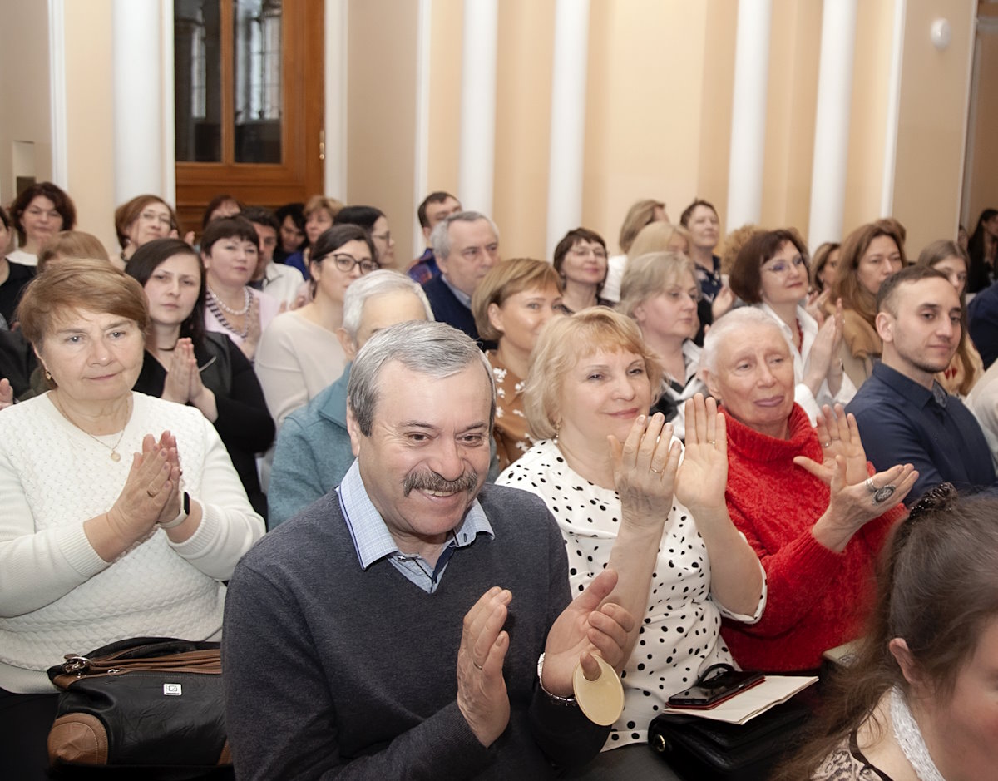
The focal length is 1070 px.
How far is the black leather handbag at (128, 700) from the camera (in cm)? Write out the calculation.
Edges: (49, 732), (226, 731)
True size ≈ 33.1 cm
Size in the image = √((226 - 49)² + (732 - 731)²) = 177 px
Depth = focal length · true size / size in the image = 1070 · 33.1 / 177 = 200.1 cm
